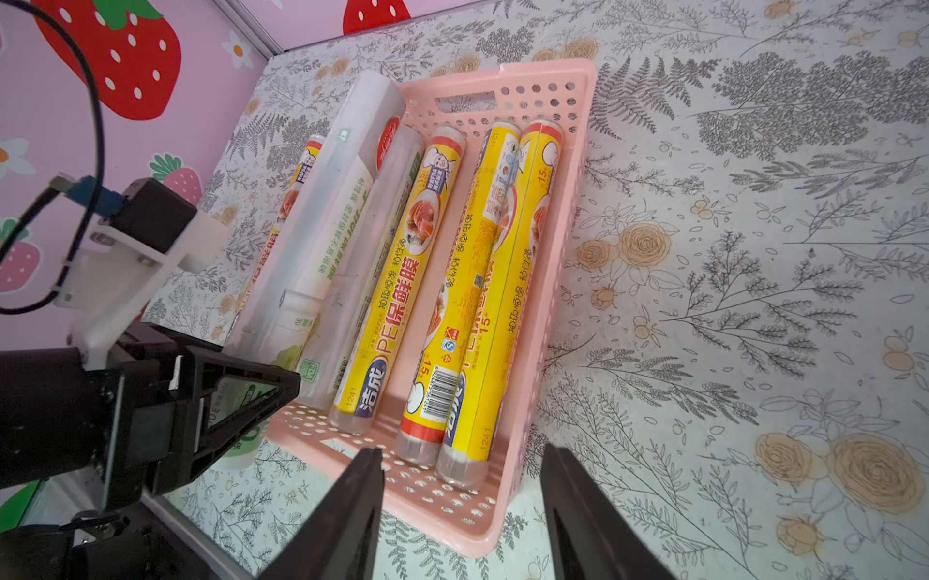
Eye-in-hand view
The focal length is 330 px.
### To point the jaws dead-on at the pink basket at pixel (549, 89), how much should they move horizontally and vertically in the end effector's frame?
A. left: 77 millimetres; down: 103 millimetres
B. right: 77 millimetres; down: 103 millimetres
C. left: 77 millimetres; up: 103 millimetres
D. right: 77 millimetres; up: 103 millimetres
D

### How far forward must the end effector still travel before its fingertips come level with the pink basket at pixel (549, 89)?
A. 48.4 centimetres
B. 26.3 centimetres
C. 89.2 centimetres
B

